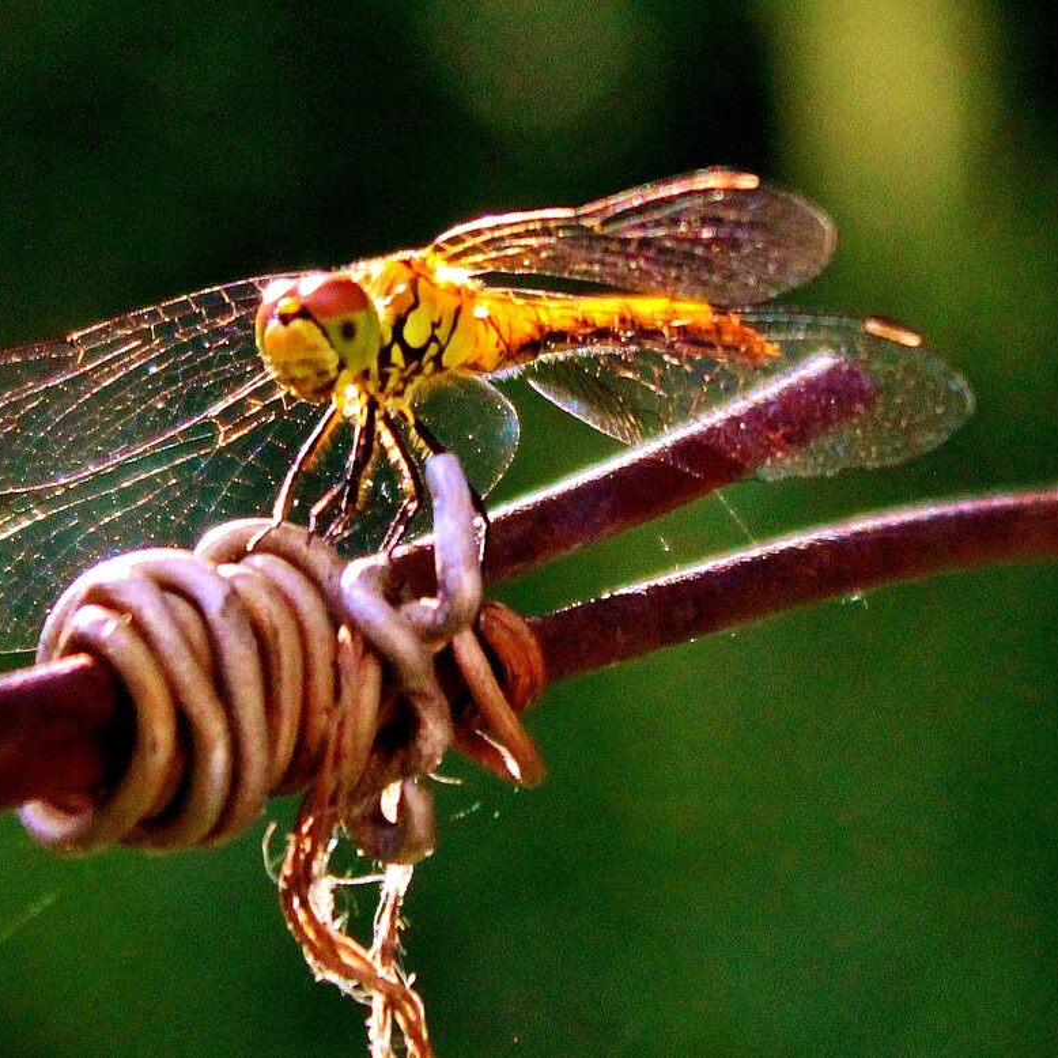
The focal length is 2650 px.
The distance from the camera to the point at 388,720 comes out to 12.7 cm.
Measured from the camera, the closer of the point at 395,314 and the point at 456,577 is the point at 456,577.
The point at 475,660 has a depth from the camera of 12.7 cm.
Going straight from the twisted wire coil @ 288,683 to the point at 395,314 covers 5.5 cm.
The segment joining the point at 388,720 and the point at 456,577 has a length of 0.8 cm.
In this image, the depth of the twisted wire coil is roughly 12.2 cm.
